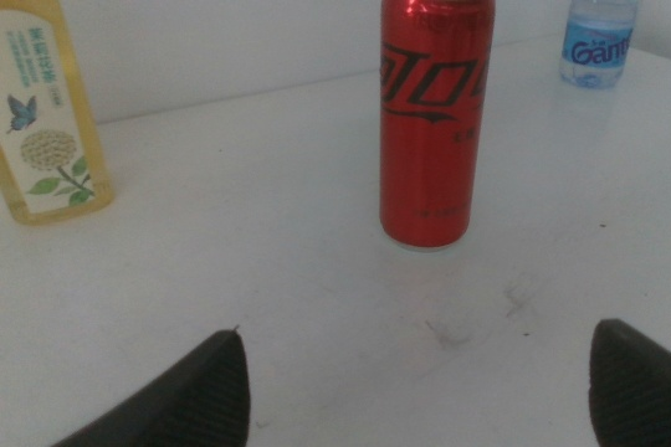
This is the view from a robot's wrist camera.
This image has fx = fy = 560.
(1) To move the yellow tea bottle at (54, 173) farther from the middle of the picture, which way would it have to go, left or right?
Solution: left
(2) Would you need to add to the yellow tea bottle at (54, 173)'s x-coordinate to reach the centre's x?
Solution: yes
